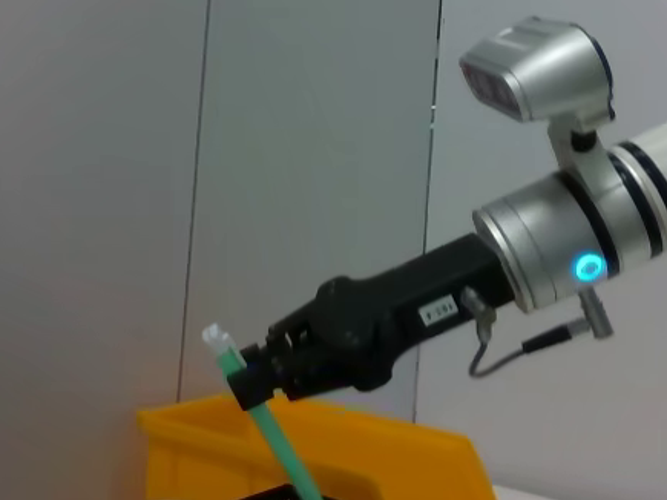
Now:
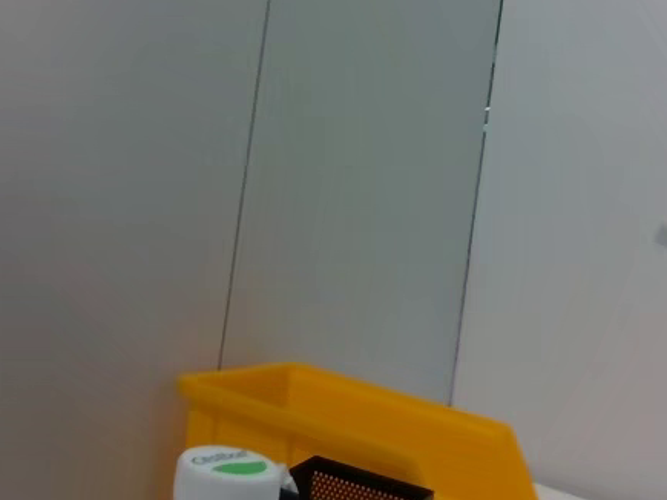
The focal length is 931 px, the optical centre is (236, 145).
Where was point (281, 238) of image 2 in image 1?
[233, 259]
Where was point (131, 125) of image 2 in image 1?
[68, 160]
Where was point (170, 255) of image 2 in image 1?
[119, 288]
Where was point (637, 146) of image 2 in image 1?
hidden
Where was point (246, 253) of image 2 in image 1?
[197, 279]
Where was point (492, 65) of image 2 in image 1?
[436, 66]
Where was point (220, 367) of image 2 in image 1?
[178, 396]
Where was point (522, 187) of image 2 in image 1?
[472, 186]
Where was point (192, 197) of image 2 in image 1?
[138, 227]
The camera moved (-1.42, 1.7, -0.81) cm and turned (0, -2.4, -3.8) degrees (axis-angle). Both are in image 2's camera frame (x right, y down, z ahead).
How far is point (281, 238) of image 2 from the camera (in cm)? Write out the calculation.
In image 1: (233, 259)
Lens distortion: small
With the camera's turn undone = (233, 259) rotated by (0, 2.4, 3.8) degrees = (264, 260)
Disparity in y = 260 - 238 = 22 px
Pixels from centre = 260 - 145 = 115 px
Depth = (focal length * move down - pixels from centre * move ahead) / disparity = (931 * 1.7 - 115 * (-0.81)) / 22 = (1582.7 - (-93.15)) / 22 = 1675.85 / 22 = 76.2 cm
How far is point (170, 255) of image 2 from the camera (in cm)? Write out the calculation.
In image 1: (119, 288)
Lens distortion: small
With the camera's turn undone = (119, 288) rotated by (0, 2.4, 3.8) degrees = (149, 281)
Disparity in y = 281 - 255 = 26 px
Pixels from centre = 281 - 145 = 136 px
Depth = (focal length * move down - pixels from centre * move ahead) / disparity = (931 * 1.7 - 136 * (-0.81)) / 26 = (1582.7 - (-110.16)) / 26 = 1692.86 / 26 = 65.1 cm
